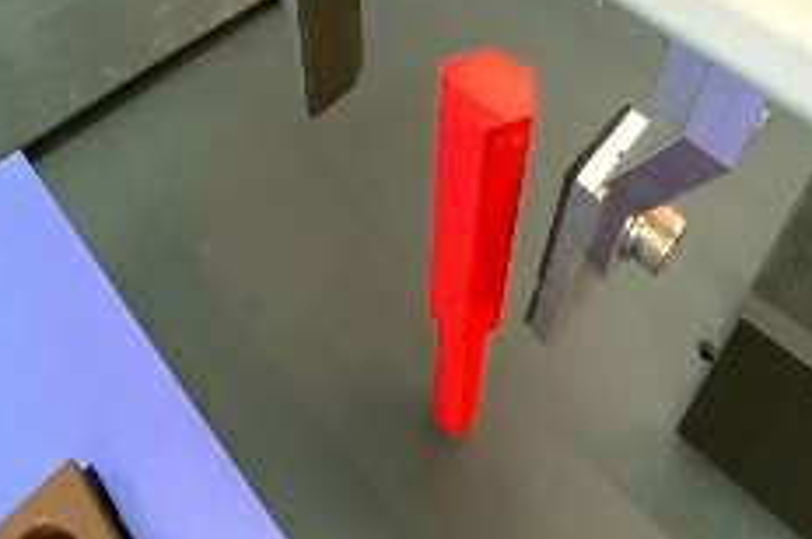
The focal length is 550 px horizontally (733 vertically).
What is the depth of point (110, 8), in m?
0.27
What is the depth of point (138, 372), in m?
0.14
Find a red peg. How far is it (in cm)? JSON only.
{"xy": [488, 103], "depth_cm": 11.2}
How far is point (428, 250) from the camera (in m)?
0.23
